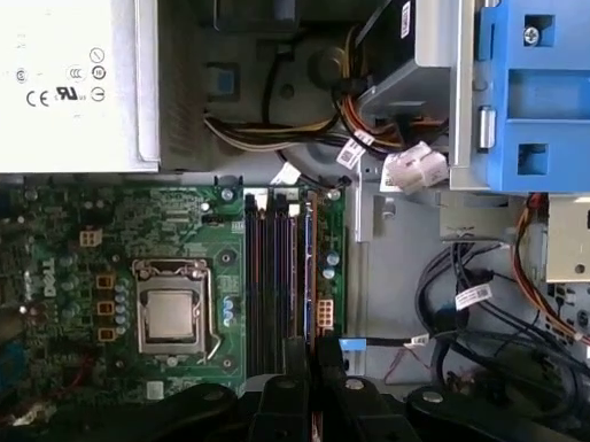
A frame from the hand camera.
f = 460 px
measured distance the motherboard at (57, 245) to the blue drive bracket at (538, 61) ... 11.5 in
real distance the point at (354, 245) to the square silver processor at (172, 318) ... 5.4 in
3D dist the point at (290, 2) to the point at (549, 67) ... 3.6 in
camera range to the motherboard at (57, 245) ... 11.8 in
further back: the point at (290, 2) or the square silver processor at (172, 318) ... The square silver processor at (172, 318)
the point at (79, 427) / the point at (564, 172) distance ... 12.2 in
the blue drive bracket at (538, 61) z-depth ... 6.1 in
